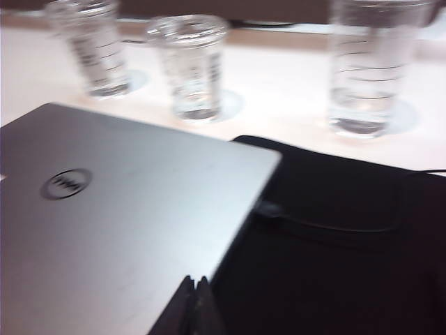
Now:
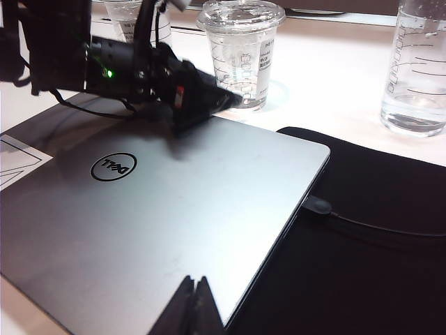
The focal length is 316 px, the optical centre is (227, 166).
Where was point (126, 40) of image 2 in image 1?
[78, 56]
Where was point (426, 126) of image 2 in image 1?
[369, 128]
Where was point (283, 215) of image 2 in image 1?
[237, 221]
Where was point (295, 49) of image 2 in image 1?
[249, 59]
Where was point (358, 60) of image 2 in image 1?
[307, 68]
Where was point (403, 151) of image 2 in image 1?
[348, 153]
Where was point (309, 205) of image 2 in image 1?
[261, 210]
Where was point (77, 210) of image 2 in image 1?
[28, 232]
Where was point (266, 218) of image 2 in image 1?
[220, 226]
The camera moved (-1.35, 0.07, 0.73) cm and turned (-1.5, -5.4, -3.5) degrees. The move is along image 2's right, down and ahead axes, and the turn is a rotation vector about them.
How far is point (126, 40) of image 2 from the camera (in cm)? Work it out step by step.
In image 1: (78, 56)
Lens distortion: small
Corrected for the turn = (78, 56) rotated by (1.5, 5.4, 3.5) degrees = (119, 43)
Shift in x = 119 - 126 = -7 px, too small to triangulate
Estimated depth ~ 42.9 cm
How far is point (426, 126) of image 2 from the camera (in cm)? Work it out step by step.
In image 1: (369, 128)
Lens distortion: small
Corrected for the turn = (369, 128) rotated by (1.5, 5.4, 3.5) degrees = (409, 128)
Shift in x = 409 - 426 = -17 px
Pixels from centre = 409 - 227 = 182 px
Depth = (focal length * move right - pixels from centre * move ahead) / shift = (316 * (-1.35) - 182 * 0.73) / (-17) = (-426.6 - 132.86) / (-17) = -559.46 / (-17) = 32.9 cm
